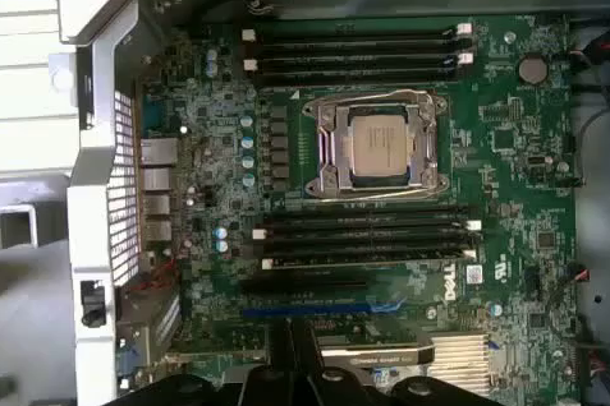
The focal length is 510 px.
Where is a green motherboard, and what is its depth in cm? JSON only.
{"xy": [445, 263], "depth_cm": 36.0}
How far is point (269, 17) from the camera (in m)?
0.35
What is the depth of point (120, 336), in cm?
24.7
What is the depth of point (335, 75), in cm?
35.5
